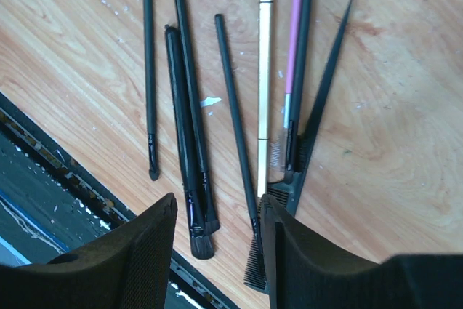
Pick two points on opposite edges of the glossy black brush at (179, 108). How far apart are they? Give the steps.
True size ~ 16.5 cm
Endpoints: (167, 27), (203, 259)
Apparent size = sqrt((203 - 167)**2 + (259 - 27)**2) = 235 px
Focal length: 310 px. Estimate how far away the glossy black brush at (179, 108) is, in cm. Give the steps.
Depth = focal length * true size / apparent size = 310 * 16.5 / 235 = 21.8 cm
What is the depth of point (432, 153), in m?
0.169
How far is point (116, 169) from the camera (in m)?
0.241
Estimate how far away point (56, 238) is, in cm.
29.9
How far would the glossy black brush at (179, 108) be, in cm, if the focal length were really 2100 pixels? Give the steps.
Depth = focal length * true size / apparent size = 2100 * 16.5 / 235 = 147.4 cm
